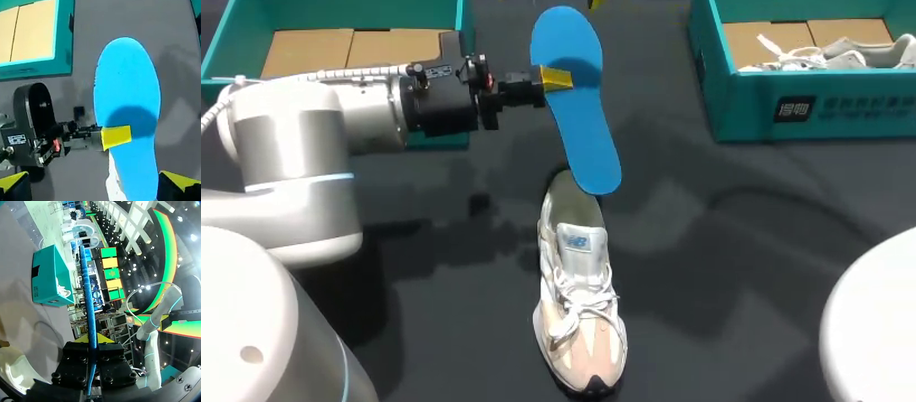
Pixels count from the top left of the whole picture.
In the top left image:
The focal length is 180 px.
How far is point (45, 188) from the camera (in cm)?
52.4
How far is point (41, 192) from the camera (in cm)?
52.6
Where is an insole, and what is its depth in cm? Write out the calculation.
Position in the image: (129, 119)
Edges: (96, 121), (157, 121)
Size in the image = 157 − 96 = 61 px
Physical size ≈ 8.1 cm
Distance = focal length × physical size / size in the image = 180 × 8.1 / 61 = 23.9 cm
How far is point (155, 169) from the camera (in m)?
0.249
